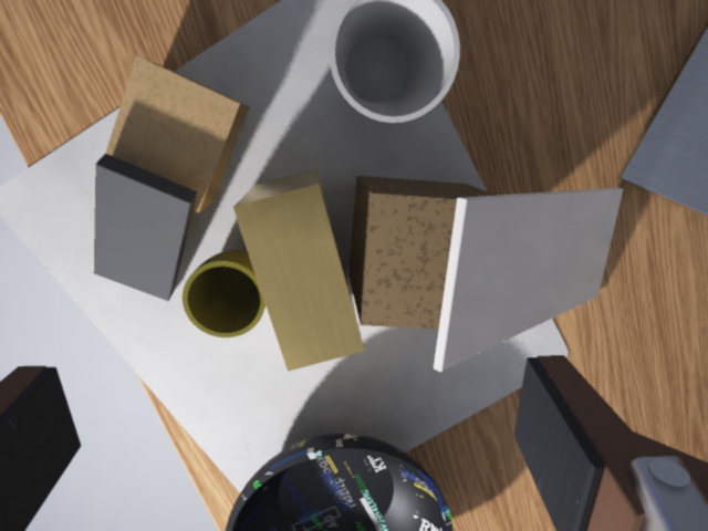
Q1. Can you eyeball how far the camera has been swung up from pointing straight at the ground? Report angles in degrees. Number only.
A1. 17

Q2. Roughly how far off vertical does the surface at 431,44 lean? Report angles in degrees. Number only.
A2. 8

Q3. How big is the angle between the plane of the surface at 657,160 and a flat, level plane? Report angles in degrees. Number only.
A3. 23

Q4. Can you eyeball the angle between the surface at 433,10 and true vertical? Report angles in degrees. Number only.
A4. 8

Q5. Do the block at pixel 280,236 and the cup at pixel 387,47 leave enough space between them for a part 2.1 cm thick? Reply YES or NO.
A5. YES

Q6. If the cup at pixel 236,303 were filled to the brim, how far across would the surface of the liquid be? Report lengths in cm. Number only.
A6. 4.4

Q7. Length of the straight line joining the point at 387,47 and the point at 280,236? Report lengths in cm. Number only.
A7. 15.2

